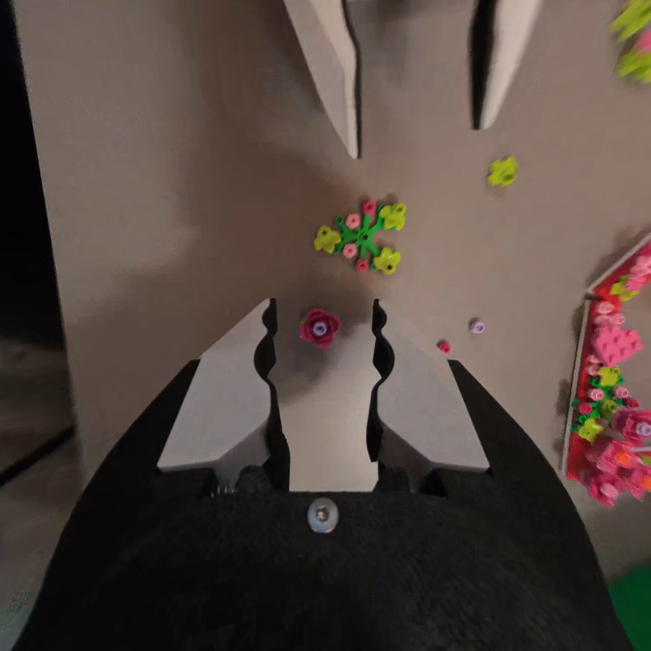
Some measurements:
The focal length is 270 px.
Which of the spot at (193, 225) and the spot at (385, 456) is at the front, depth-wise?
the spot at (385, 456)

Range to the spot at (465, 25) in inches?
about 5 inches

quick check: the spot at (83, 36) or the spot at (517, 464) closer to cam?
the spot at (517, 464)

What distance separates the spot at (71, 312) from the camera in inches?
about 7 inches

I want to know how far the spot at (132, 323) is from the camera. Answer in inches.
about 7 inches

